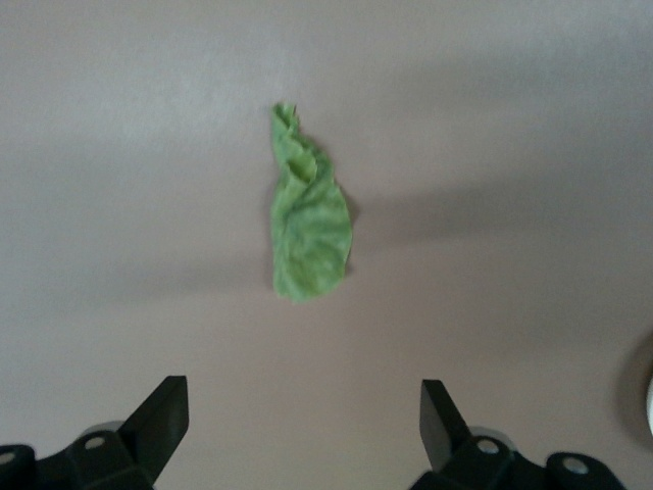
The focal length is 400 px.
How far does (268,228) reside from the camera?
33.2cm

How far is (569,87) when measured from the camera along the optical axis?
0.914 ft

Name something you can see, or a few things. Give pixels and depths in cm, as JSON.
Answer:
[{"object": "dark green lettuce", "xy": [306, 227], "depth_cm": 31.9}]

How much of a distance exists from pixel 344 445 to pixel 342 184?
27.9cm

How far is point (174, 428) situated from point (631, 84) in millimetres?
349

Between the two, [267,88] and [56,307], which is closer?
[267,88]

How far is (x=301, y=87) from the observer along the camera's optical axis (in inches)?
11.35

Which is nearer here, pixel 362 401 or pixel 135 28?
pixel 135 28

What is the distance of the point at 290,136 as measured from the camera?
0.939ft

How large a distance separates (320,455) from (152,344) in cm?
21.3

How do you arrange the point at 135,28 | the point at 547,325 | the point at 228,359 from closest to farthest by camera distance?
the point at 135,28 < the point at 547,325 < the point at 228,359

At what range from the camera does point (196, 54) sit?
284mm

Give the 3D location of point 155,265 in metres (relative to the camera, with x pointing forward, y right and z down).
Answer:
(0.350, -0.155, 0.015)

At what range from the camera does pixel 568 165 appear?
29.9cm

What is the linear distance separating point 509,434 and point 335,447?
18.0 cm

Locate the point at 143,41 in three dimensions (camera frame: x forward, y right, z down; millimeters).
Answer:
(283, -135, -150)

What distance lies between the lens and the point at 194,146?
1.013 feet

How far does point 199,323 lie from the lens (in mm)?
370
